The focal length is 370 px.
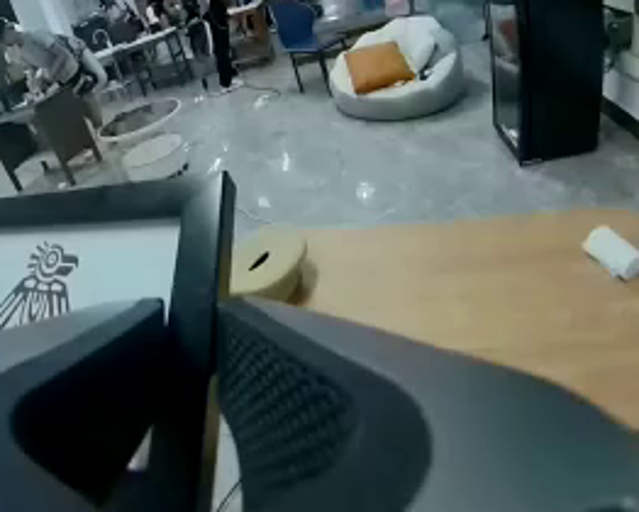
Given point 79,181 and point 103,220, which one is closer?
point 103,220

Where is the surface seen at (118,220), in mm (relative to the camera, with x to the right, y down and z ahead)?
(-68, -9, 116)

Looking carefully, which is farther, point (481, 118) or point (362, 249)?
point (481, 118)

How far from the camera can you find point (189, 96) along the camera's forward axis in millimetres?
3624

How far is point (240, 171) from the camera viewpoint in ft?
7.014

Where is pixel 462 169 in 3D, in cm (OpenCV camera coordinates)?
(67.3, -36.6, 174.4)

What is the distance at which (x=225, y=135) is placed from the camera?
260.0 cm

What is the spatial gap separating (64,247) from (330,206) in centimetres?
165.1

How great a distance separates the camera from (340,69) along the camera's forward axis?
95.03 inches

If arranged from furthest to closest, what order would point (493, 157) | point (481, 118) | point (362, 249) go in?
point (481, 118) → point (493, 157) → point (362, 249)

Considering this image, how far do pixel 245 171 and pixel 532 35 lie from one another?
159.6 cm

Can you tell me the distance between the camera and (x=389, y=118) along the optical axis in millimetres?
2197

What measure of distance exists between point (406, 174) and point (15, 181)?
3100 mm

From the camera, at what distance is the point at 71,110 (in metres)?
2.252

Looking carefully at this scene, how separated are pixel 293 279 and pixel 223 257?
0.650 m

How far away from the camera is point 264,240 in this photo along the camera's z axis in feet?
2.636

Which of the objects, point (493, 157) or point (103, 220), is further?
point (493, 157)

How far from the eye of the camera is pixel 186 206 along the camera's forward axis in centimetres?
11.4

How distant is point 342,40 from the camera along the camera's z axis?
8.555 ft

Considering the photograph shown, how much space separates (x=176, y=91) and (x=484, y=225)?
4.152 metres

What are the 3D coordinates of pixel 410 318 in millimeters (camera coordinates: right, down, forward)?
(163, 112, 714)

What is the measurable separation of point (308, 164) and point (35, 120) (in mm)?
2077

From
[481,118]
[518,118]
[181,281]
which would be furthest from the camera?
[481,118]
